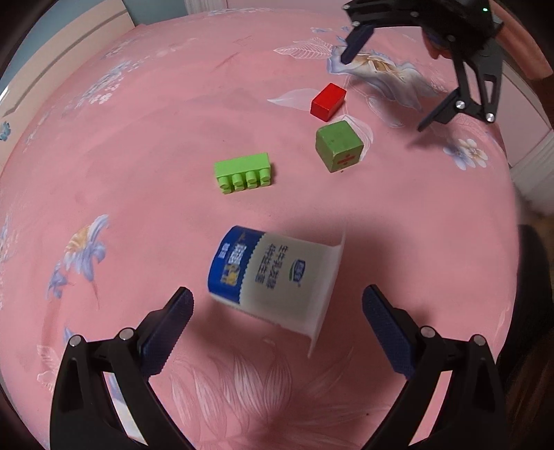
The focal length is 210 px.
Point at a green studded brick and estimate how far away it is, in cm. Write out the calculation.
Pixel: (244, 173)
Opposite edges: (216, 178), (271, 168)
Span in the image = √((271 - 216)² + (178 - 168)²) = 56 px
Real span ≈ 4.3 cm
Distance from the camera = focal length × real span / span in the image = 210 × 4.3 / 56 = 16.1 cm
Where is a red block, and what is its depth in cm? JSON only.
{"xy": [328, 101], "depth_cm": 17.6}
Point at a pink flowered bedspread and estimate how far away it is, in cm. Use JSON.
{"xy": [139, 138], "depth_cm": 19.8}
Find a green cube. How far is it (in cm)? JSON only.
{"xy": [339, 145], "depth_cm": 15.1}
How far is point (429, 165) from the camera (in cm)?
16.2
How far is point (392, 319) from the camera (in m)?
0.076
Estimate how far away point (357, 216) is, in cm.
15.5
